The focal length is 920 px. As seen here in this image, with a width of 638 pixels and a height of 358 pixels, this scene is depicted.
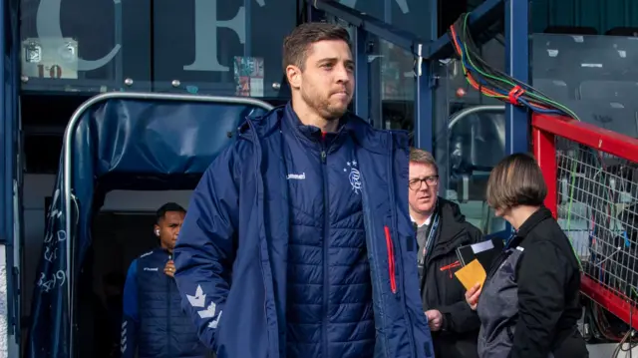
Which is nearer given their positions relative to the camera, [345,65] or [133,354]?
[345,65]

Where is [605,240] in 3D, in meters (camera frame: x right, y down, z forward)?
(1.13, 0.24, 3.61)

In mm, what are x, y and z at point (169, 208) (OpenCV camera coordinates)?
(-1045, 210, 6422)

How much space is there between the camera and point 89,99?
253 inches

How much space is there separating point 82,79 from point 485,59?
334cm

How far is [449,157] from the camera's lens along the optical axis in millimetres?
5262

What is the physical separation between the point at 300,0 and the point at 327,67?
13.8ft

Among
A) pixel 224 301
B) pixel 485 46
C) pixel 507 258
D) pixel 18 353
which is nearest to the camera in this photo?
pixel 224 301

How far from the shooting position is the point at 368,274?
113 inches

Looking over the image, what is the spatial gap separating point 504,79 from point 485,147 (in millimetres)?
1103

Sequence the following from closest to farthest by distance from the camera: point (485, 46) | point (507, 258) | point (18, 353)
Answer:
1. point (507, 258)
2. point (485, 46)
3. point (18, 353)

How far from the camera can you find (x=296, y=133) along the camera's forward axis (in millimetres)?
2930

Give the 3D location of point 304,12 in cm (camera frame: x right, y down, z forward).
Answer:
(-11, -126, 695)

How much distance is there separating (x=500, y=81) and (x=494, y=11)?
434 mm

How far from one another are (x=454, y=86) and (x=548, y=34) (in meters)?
0.98

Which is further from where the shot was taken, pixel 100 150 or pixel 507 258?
pixel 100 150

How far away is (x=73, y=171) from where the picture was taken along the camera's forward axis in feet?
20.0

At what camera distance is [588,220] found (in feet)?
12.2

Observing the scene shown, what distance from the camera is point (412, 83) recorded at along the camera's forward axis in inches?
217

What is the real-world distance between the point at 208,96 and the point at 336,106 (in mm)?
3714

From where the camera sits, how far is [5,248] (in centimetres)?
517

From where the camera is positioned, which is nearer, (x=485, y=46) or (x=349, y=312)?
(x=349, y=312)

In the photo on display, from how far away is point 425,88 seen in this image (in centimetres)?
535
